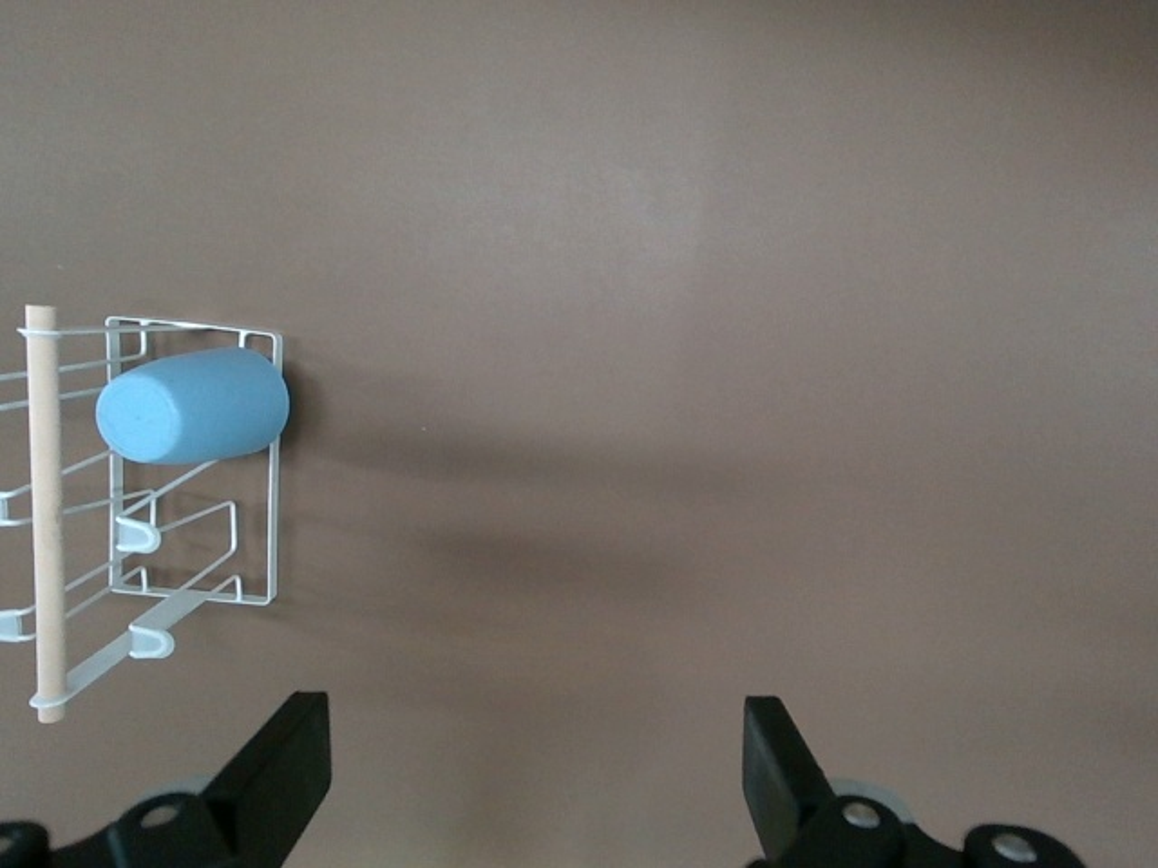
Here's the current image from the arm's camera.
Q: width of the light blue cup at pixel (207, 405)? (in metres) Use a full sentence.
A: In reality, the light blue cup at pixel (207, 405) is 0.069 metres wide.
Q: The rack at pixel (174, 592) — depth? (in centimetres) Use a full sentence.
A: Along the camera's viewing axis, the rack at pixel (174, 592) is 55.0 centimetres out.
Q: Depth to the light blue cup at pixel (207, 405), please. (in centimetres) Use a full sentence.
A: The z-distance from the camera to the light blue cup at pixel (207, 405) is 44.6 centimetres.
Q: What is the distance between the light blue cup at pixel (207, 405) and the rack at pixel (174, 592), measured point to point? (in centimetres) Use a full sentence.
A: distance from the light blue cup at pixel (207, 405) to the rack at pixel (174, 592) is roughly 19.4 centimetres
